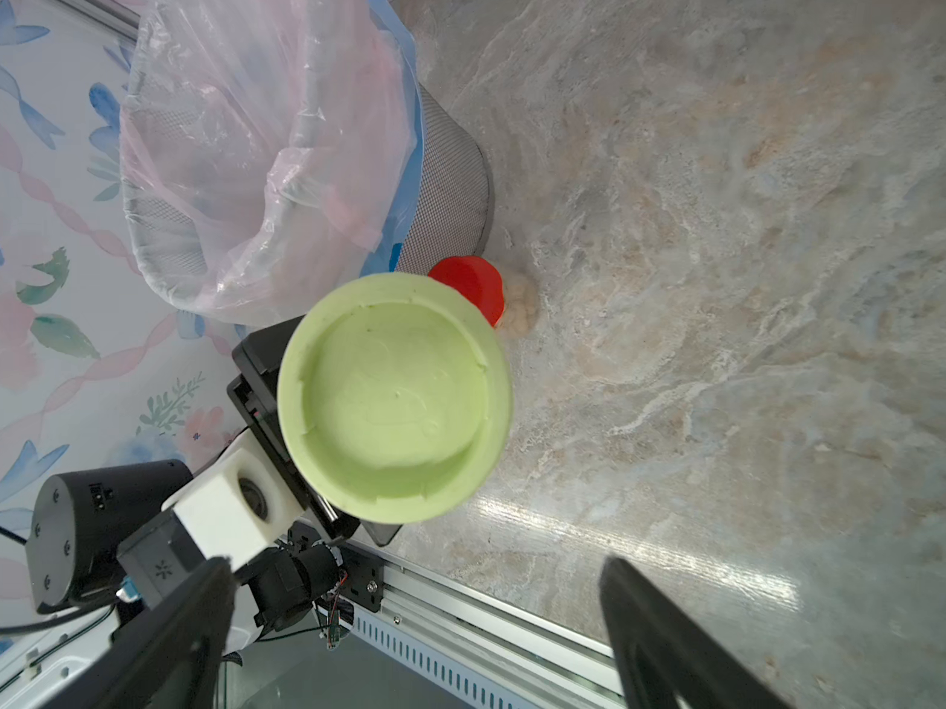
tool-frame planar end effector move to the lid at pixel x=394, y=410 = 0.4 inches left and 0.3 inches up.
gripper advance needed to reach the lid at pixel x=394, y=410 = 2.1 inches.
